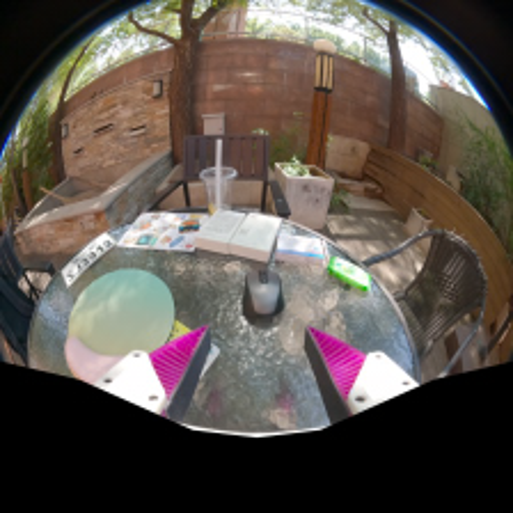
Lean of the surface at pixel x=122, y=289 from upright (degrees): 88
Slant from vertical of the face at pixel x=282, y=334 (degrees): 90
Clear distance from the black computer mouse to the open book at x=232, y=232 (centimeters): 4.7
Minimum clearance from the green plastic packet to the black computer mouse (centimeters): 10.7
